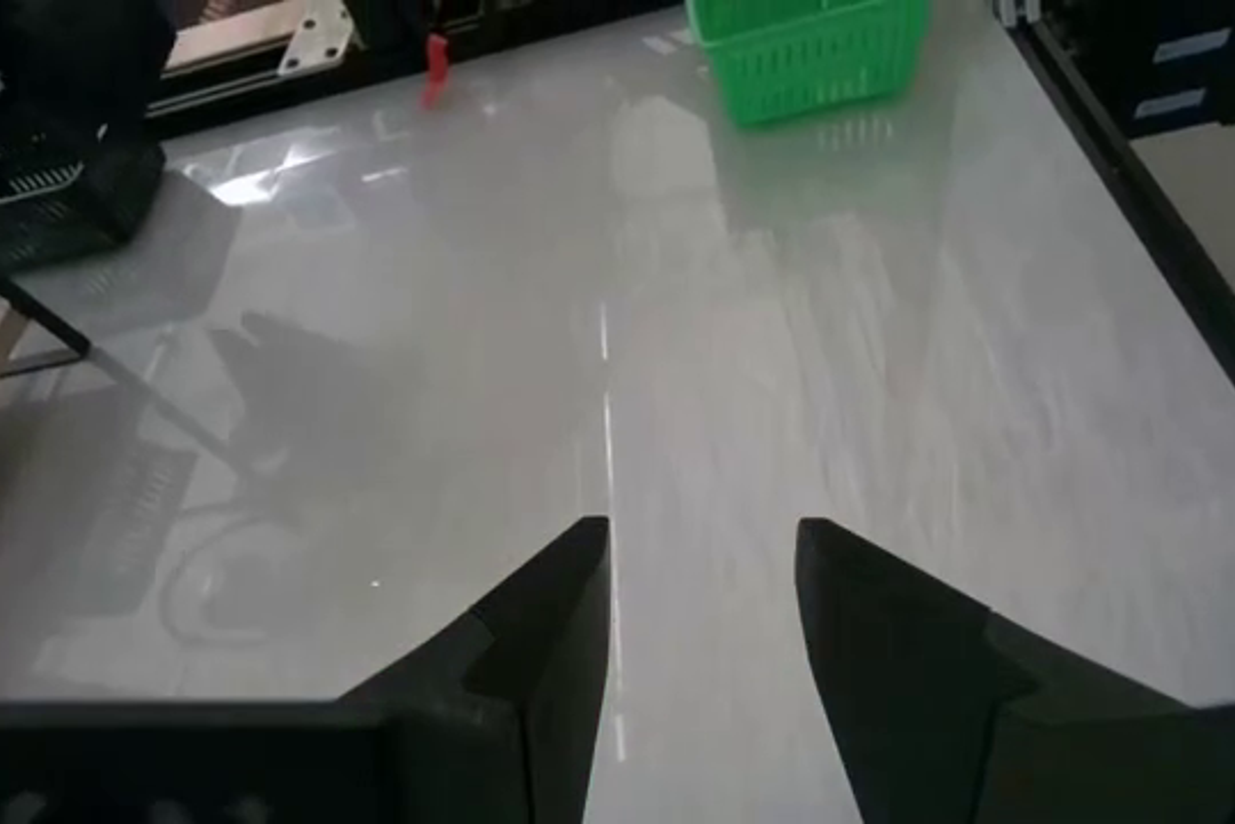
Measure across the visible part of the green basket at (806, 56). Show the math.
True size ≈ 10.0 cm
Opposite edges: (710, 62), (915, 62)
Size in pixels = 915 − 710 = 205 px
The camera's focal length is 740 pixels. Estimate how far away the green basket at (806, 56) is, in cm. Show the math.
Distance from the camera = focal length × true size / size in pixels = 740 × 10.0 / 205 = 36.1 cm
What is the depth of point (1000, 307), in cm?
28.9
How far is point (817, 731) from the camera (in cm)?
22.1
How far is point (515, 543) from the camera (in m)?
0.281
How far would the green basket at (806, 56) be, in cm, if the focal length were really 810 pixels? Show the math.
Distance from the camera = focal length × true size / size in pixels = 810 × 10.0 / 205 = 39.5 cm
